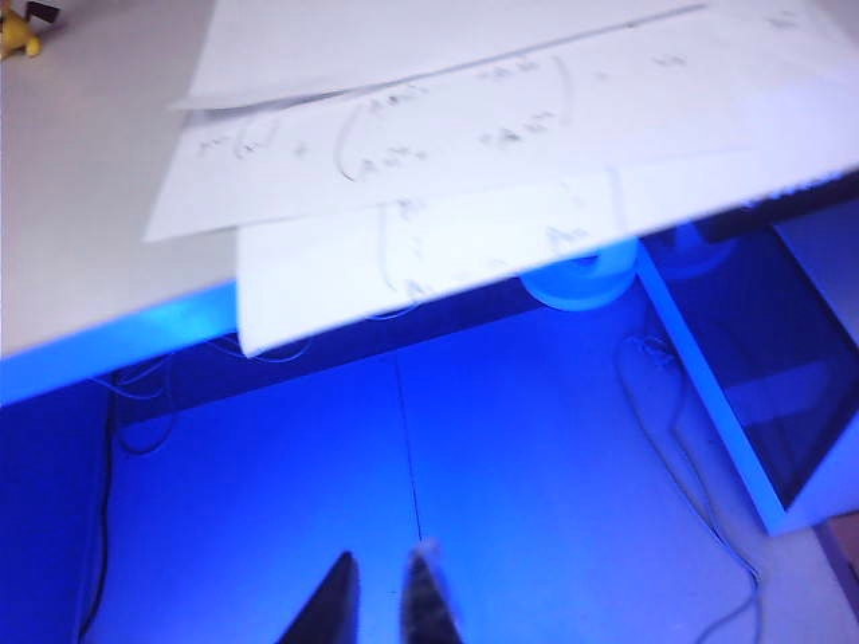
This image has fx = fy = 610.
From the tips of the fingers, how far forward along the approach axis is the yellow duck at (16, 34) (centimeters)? approximately 29.5 centimeters
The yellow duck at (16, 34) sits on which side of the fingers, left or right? left
